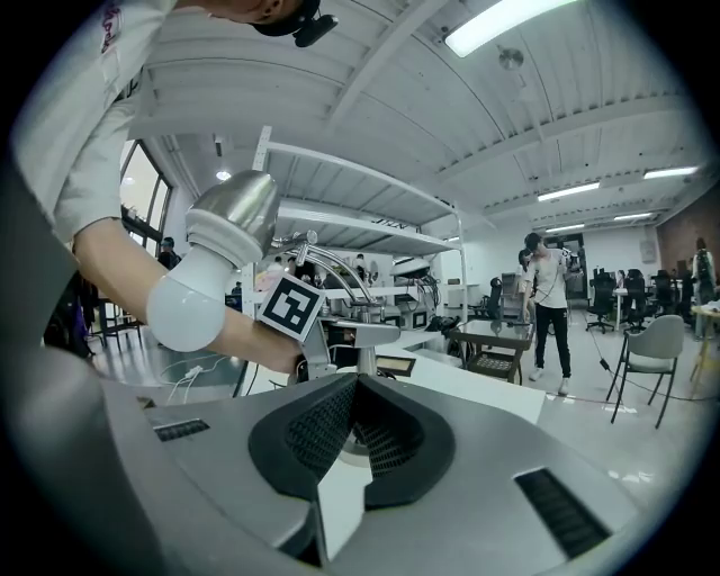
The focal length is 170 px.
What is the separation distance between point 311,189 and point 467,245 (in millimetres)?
5056

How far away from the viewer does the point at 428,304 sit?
4.041ft

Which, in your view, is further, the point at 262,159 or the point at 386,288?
the point at 386,288

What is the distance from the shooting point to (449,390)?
36.5 centimetres

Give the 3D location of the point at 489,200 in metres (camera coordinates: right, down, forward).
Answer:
(2.892, -1.944, 2.977)

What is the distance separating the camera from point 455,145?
66.24 inches

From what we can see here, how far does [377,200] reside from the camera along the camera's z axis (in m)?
1.463

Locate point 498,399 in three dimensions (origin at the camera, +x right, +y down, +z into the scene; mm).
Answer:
(321, 259, 283)

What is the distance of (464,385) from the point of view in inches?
14.91

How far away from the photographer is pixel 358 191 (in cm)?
130.5

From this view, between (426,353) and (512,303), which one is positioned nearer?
(426,353)

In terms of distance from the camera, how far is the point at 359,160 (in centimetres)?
205.6

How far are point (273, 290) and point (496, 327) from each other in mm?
1664

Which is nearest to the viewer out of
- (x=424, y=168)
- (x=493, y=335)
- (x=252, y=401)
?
(x=252, y=401)

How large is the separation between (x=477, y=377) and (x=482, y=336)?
84.2 cm

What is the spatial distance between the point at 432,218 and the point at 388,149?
3.686 ft

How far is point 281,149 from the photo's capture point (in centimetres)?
74.1
